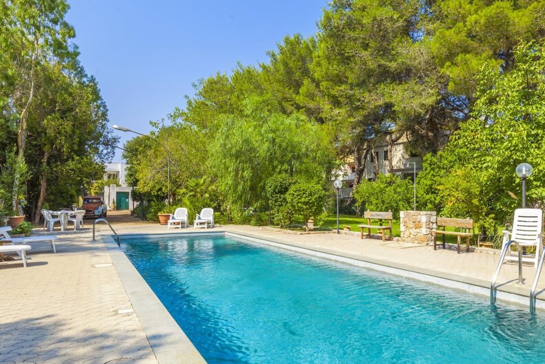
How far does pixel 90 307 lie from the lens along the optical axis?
530cm

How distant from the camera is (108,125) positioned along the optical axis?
29.5 meters

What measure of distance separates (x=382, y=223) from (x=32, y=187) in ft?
69.5

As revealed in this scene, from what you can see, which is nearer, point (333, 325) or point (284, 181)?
point (333, 325)

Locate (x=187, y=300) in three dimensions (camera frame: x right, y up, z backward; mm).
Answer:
(-1593, -2279, -6969)

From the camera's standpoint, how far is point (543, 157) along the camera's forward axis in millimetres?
8535

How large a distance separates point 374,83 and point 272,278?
52.3 ft

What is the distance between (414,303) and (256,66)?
26600 mm

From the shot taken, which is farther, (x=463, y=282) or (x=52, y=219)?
(x=52, y=219)

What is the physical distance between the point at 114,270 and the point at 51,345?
177 inches

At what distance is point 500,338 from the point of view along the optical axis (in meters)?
4.45

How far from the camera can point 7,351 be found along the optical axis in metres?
3.75

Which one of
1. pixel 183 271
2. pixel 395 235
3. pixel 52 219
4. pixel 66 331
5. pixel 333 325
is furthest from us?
pixel 52 219

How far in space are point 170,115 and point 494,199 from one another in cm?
2337

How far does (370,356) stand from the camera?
4.24 meters

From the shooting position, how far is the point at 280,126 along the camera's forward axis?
19.6m

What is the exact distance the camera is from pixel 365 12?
67.9 ft

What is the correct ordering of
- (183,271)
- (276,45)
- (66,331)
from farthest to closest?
(276,45) > (183,271) > (66,331)

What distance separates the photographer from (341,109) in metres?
22.4

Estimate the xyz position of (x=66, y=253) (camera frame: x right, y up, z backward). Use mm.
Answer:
(-6014, -2138, -11199)

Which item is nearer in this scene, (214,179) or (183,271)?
(183,271)

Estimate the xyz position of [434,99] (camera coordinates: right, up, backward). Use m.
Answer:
(8.06, 4.04, -17.60)

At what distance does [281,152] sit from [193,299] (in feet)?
42.3
